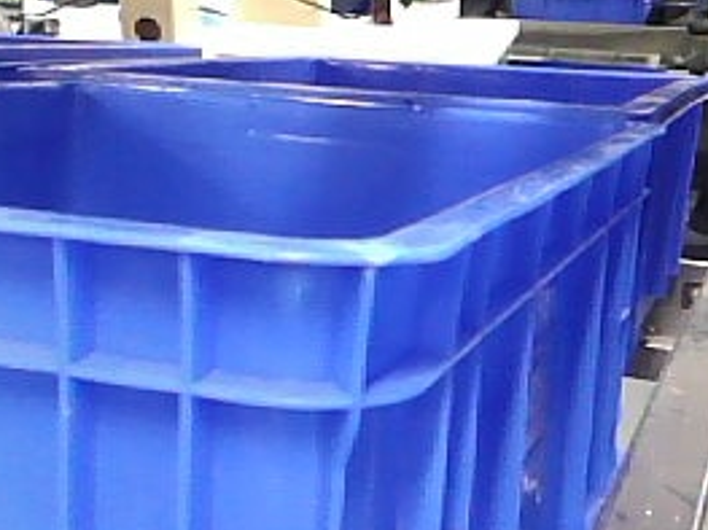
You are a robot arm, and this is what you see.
I'd like to know which is nearer the camera: the steel rail at pixel (674,482) or the spot at pixel (354,367).
The spot at pixel (354,367).

I'd like to know which is nearer the camera: the spot at pixel (615,445) or the spot at pixel (138,20).
The spot at pixel (615,445).

I'd like to know which is nearer the camera: the spot at pixel (585,348) or the spot at pixel (162,499).
The spot at pixel (162,499).

I'd like to know which is nearer the camera: the spot at pixel (41,520) or the spot at pixel (537,84).
The spot at pixel (41,520).

